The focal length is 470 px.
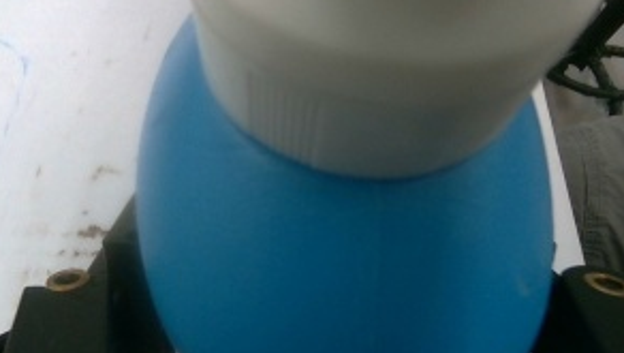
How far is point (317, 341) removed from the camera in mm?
43

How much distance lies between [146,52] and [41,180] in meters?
0.096

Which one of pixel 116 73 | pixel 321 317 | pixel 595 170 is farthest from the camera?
pixel 595 170

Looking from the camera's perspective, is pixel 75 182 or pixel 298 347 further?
pixel 75 182

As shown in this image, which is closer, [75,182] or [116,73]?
[75,182]

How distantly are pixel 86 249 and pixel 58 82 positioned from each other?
0.104m

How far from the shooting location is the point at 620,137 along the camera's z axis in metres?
0.410

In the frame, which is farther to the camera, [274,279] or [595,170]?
[595,170]

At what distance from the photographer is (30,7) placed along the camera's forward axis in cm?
27.1

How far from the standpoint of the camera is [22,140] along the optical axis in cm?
22.9

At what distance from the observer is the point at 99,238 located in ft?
0.691

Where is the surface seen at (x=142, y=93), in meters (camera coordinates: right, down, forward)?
(-0.095, -0.047, 0.251)

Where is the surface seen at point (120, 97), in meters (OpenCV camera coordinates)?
(-0.107, -0.044, 0.248)

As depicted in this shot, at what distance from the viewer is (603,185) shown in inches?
15.20

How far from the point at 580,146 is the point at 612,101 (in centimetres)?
82.1

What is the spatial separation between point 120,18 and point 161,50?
38 millimetres

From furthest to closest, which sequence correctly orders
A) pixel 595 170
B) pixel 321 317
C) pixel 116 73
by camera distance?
pixel 595 170 > pixel 116 73 > pixel 321 317

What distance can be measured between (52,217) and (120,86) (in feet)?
0.271

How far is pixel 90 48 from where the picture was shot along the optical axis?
26.1 centimetres

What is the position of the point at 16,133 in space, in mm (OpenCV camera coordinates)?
(-157, -23, 230)

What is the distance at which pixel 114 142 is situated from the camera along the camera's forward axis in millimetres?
235

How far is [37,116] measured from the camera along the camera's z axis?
23.6cm

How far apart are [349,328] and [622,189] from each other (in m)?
0.415
